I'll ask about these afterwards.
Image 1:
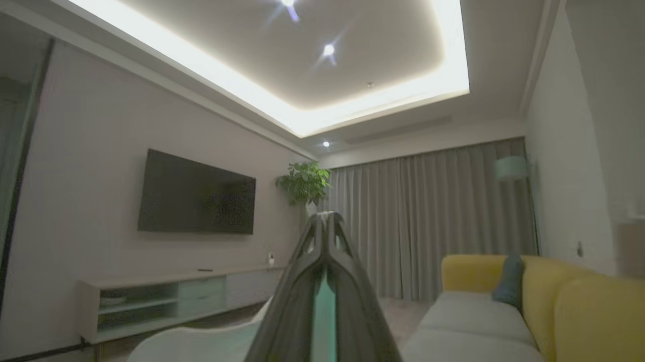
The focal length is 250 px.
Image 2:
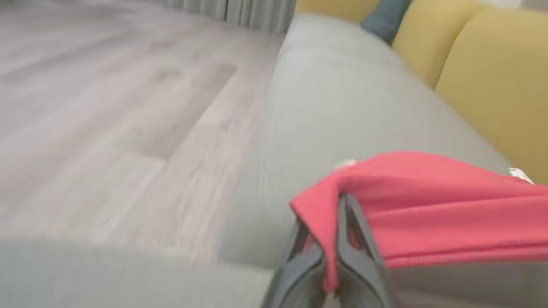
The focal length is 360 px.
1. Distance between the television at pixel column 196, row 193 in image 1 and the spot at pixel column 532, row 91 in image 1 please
3.44m.
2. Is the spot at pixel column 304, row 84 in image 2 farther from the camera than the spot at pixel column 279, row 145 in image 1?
Nope.
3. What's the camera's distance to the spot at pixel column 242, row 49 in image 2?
2.60m.
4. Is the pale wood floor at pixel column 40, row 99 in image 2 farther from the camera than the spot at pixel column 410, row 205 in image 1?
Nope.
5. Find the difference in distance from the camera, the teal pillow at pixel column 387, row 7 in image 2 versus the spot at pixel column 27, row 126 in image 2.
0.90m.
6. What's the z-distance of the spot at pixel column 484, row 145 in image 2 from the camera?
0.73m.
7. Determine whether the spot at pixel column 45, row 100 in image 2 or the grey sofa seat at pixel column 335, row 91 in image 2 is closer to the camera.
The grey sofa seat at pixel column 335, row 91 in image 2.
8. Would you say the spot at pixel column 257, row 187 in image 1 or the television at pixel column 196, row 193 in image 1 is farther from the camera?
The spot at pixel column 257, row 187 in image 1.
